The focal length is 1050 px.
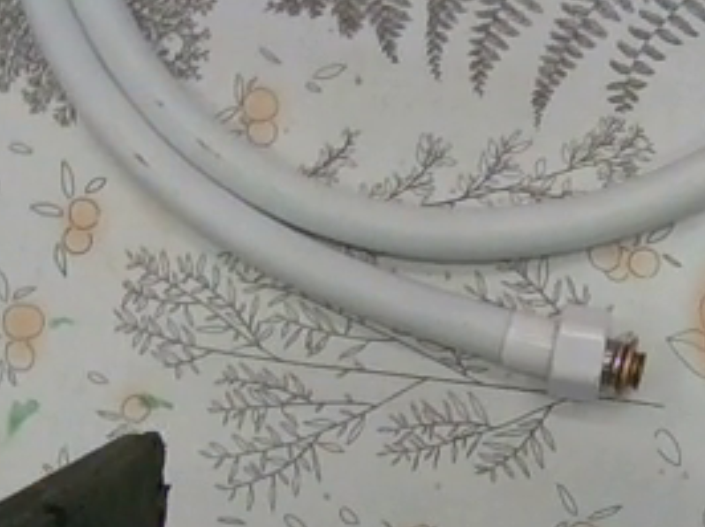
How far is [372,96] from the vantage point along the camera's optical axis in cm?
29.3

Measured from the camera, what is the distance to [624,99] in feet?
0.904

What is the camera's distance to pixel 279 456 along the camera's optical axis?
0.294 m

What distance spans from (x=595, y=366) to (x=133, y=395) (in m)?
0.134

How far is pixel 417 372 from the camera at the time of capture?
0.936ft

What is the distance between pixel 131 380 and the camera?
30.6cm

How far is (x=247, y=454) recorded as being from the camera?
0.296m

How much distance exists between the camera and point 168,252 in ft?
1.002

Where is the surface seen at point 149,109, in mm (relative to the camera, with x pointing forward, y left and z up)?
(296, 55, 42)

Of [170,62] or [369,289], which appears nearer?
[369,289]

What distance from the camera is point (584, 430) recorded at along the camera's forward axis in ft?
0.896

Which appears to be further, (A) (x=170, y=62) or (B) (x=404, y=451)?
(A) (x=170, y=62)

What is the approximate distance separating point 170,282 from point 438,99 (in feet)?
0.302

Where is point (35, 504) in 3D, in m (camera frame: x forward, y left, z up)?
(0.116, 0.034, -0.026)

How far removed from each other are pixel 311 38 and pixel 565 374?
11.9 centimetres

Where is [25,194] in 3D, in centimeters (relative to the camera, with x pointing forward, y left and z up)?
(31.7, 9.5, 2.0)

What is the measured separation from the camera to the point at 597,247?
0.903 feet

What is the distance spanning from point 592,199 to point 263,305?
0.316 ft

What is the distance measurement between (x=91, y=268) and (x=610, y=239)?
14.9 cm
